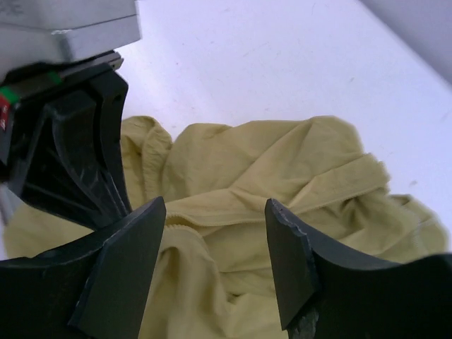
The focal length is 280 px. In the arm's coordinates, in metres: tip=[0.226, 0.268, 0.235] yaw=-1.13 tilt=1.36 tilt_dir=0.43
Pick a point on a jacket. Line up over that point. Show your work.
Jacket: pixel (282, 162)
Spot straight below the gripper: (206, 267)
Gap right in the picture ≈ 0.092 m
Gap up in the picture ≈ 0.123 m
Picture right, in the arm's axes = (cos(yaw), sin(yaw)) = (cos(-1.13), sin(-1.13)) = (0.427, -0.904)
Picture up, in the arm's axes = (-sin(yaw), cos(yaw)) = (0.904, 0.427)
Move = gap right × picture right + gap up × picture up = 0.092 × (0.427, -0.904) + 0.123 × (0.904, 0.427) = (0.150, -0.031) m
Target = tip + move = (0.226, 0.268) + (0.150, -0.031) = (0.376, 0.237) m
Distance to move = √(0.150² + (-0.031)²) = 0.153 m
Lined up before the move (within 0.02 m)? 0.153 ≥ 0.02, so no
